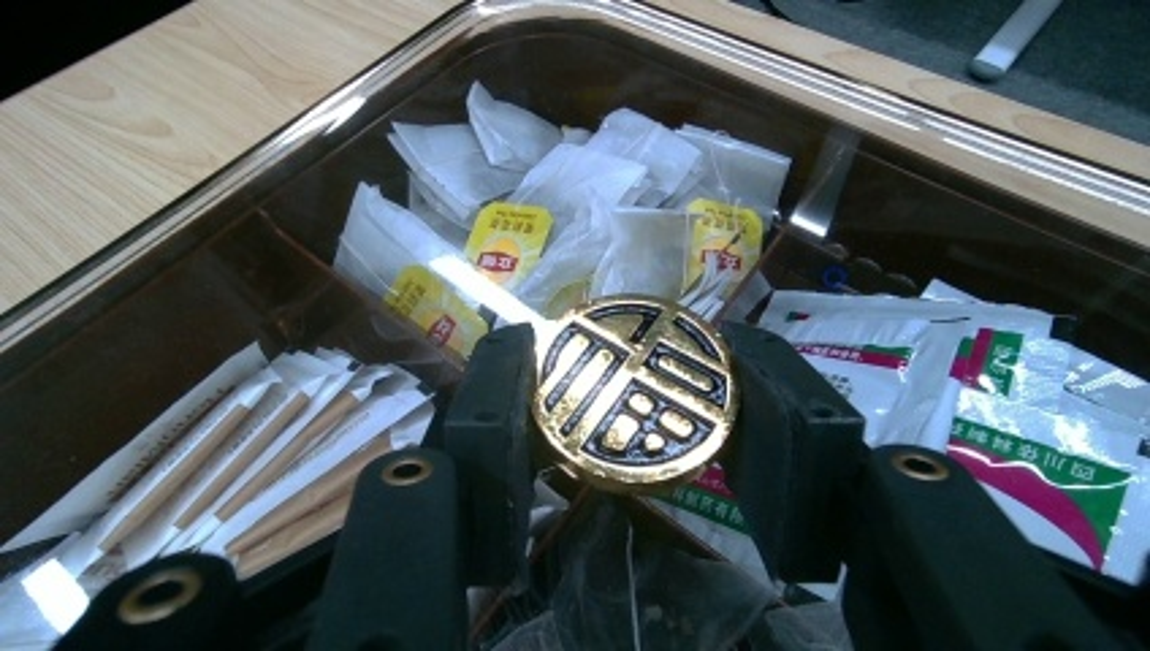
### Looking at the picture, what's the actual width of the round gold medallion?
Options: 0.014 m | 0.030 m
0.030 m

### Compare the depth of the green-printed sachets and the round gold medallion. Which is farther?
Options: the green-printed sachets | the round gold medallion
the green-printed sachets

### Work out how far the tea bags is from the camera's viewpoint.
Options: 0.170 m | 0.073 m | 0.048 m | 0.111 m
0.170 m

